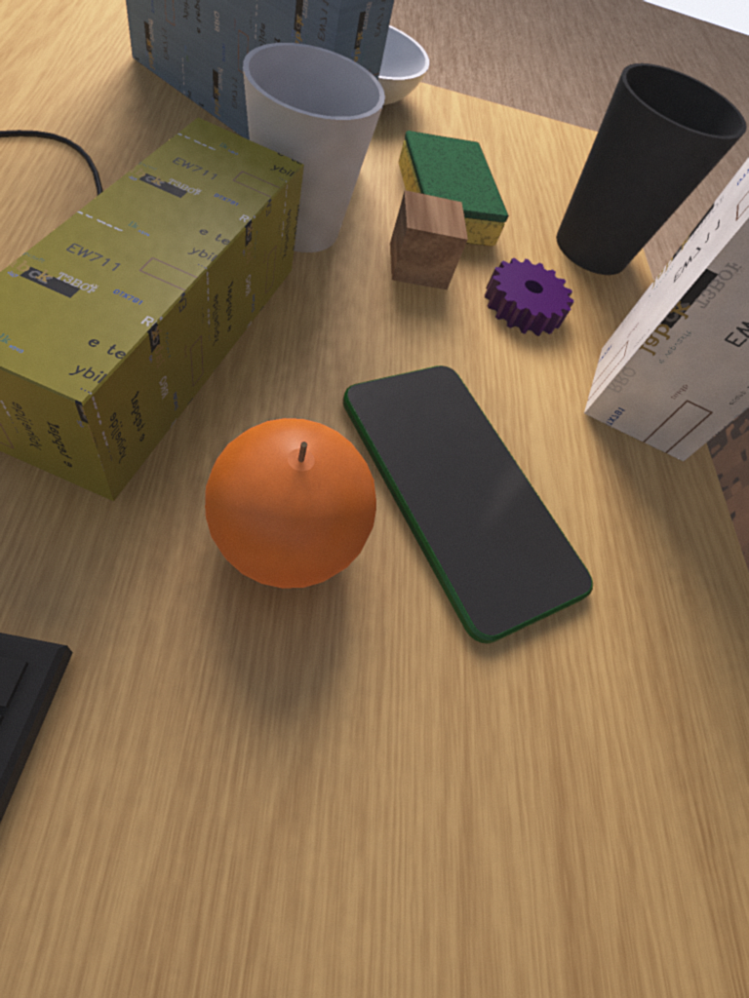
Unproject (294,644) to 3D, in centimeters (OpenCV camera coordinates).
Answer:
(-3.5, 6.4, 25.1)

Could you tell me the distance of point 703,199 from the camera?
2500 mm

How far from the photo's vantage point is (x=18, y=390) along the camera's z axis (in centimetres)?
21.5

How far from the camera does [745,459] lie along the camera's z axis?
30.28 inches

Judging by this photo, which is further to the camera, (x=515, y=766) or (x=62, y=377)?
(x=515, y=766)

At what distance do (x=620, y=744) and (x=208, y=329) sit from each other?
10.94 inches

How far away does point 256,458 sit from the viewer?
219 mm

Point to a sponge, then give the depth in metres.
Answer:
[455, 180], 0.424 metres

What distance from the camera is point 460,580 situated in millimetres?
276

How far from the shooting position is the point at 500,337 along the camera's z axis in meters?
0.39

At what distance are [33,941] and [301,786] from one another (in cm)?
9.5

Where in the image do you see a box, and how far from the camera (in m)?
(140, 303), 0.237 m

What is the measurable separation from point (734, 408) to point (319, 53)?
321mm

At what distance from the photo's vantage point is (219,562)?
262 millimetres

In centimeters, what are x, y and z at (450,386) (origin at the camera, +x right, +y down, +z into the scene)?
(4.5, -6.7, 34.1)

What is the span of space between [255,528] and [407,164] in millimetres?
361

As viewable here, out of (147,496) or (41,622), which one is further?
(147,496)

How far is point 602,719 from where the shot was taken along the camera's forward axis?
10.43 inches

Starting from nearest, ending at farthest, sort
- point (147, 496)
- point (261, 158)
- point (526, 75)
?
point (147, 496) < point (261, 158) < point (526, 75)
